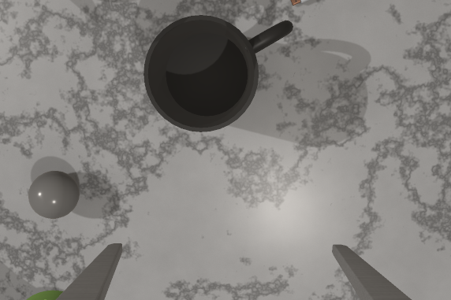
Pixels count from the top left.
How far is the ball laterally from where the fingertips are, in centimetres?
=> 13.5 centimetres left
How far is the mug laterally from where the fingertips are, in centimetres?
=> 0.7 centimetres left
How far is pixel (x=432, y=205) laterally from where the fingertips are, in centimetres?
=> 20.2 centimetres right
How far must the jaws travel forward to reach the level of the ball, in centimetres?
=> about 18.4 centimetres
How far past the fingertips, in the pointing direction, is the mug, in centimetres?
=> about 22.0 centimetres
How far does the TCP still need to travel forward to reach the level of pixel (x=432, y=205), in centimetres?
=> about 20.3 centimetres
